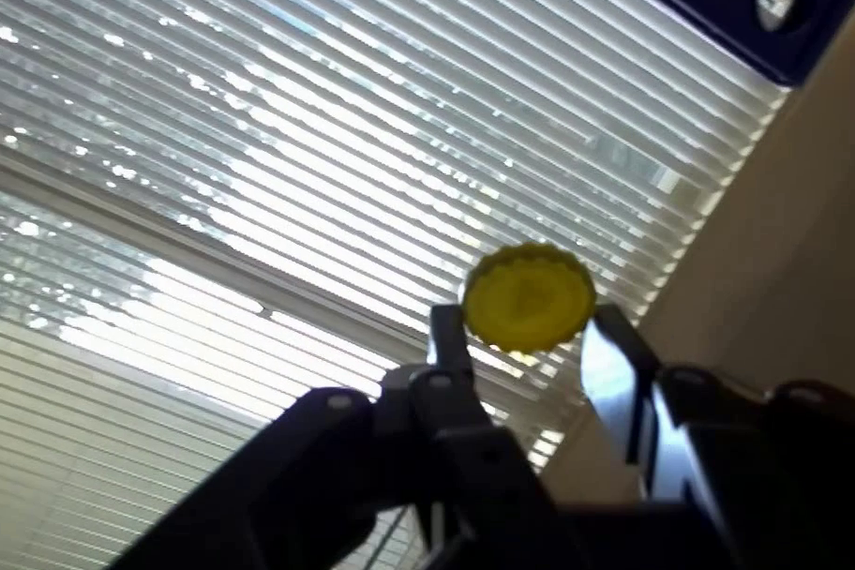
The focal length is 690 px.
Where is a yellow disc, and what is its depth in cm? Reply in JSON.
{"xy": [527, 288], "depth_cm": 15.6}
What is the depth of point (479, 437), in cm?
10.1
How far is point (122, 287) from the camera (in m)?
0.856
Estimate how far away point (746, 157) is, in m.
0.884
